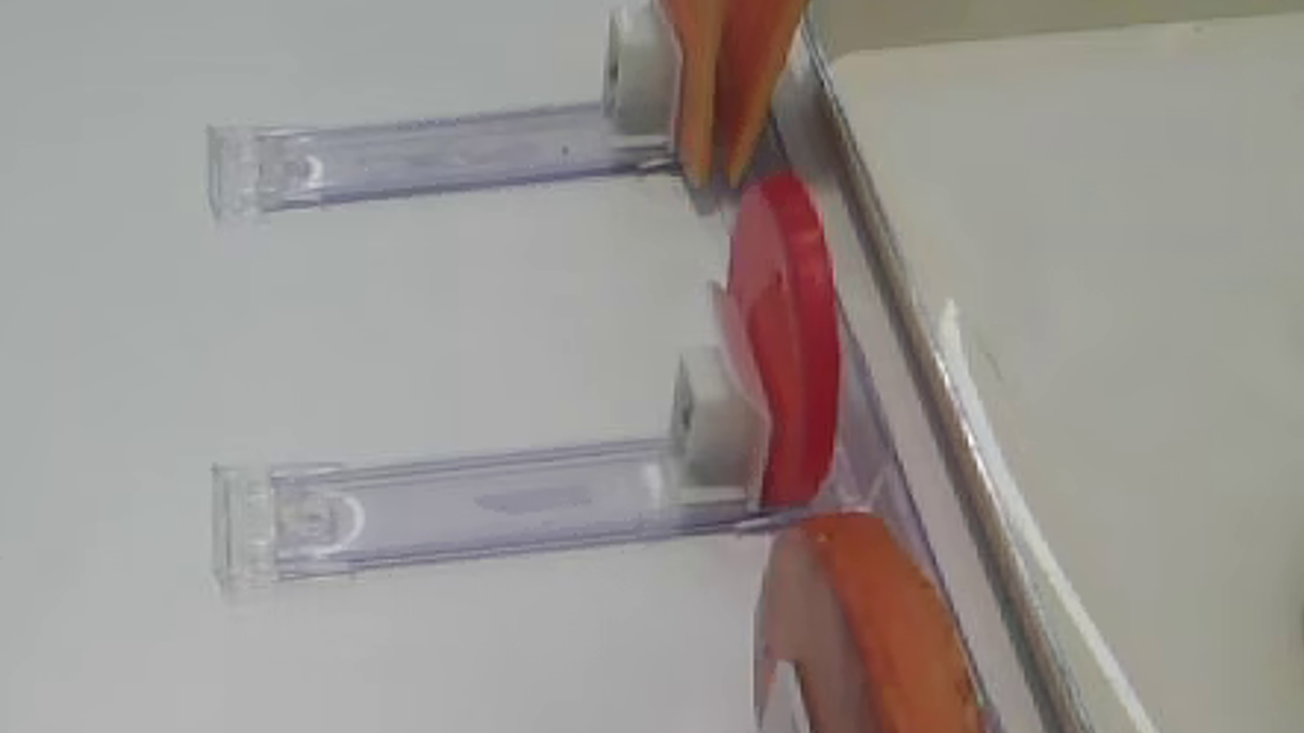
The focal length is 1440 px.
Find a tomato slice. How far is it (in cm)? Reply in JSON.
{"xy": [784, 289], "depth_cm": 33.9}
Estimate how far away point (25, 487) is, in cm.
40.7
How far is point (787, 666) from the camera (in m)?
0.295
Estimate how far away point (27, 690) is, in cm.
36.7
